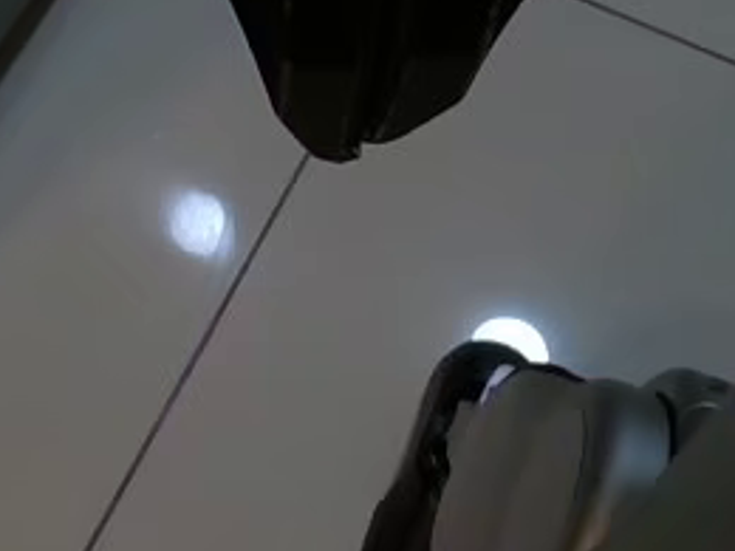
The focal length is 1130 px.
### Estimate the camera's range to point (380, 60). A rough figure will do.
Around 9 centimeters.

### Which is closest to the camera between point (631, 532) and point (46, 312)?
Point (631, 532).

### how about point (648, 35), is it farther than 60 centimeters from the camera
Yes.

### For my depth test, please say which of point (312, 346) and point (340, 151) is the farther object.
Point (312, 346).

### What is the distance between the camera and point (397, 498)? A rough figure will do.
Around 61 centimeters.

### So how far is point (312, 346) from point (397, 498)? A rough figure will do.
Around 12 centimeters.

